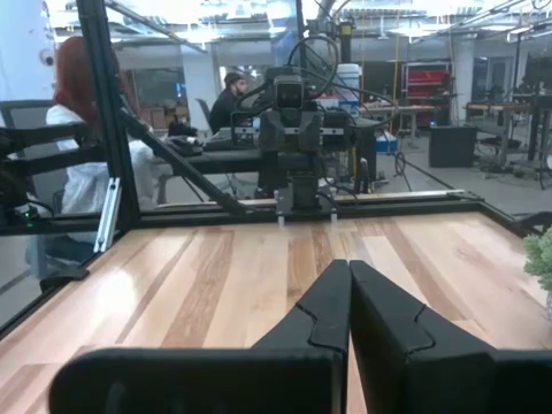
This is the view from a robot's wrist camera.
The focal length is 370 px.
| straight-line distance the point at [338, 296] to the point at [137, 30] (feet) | 14 |
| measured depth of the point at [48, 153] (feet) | 3 |
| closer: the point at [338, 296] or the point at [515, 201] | point at [338, 296] |
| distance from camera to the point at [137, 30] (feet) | 12 |
